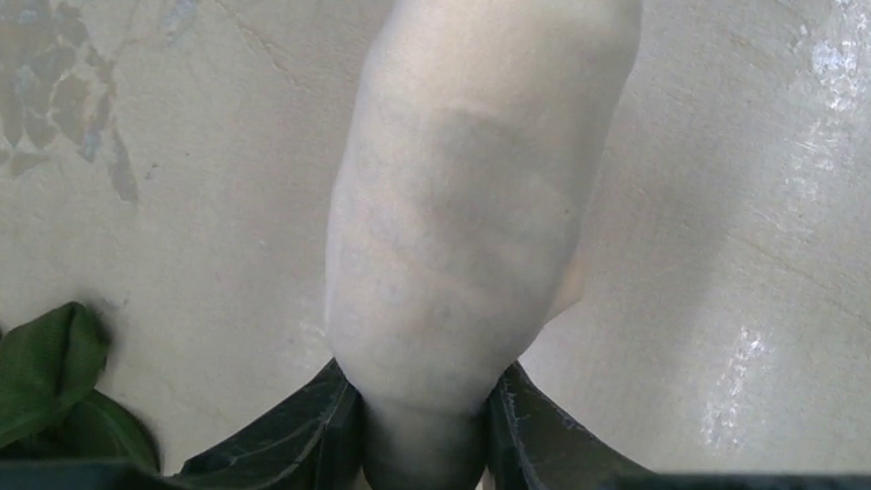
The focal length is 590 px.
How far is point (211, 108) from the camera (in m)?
0.255
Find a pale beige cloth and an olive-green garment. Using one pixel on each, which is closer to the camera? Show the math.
Pale beige cloth: pixel (501, 53), depth: about 9.4 cm
Olive-green garment: pixel (25, 410), depth: about 24.7 cm
Depths: 9.4 < 24.7
Closer to the camera: pale beige cloth
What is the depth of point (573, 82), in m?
0.099
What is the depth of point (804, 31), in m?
0.204
